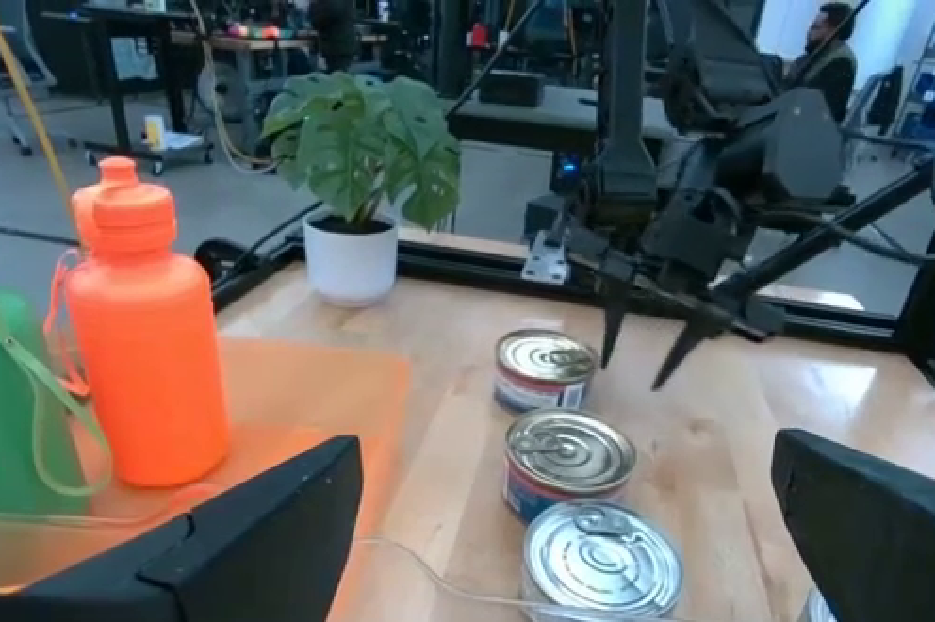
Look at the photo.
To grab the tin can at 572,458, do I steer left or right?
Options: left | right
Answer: right
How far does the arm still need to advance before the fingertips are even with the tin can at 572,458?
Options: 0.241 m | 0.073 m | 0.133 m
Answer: 0.241 m
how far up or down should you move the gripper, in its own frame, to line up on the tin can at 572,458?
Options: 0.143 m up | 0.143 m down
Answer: 0.143 m down
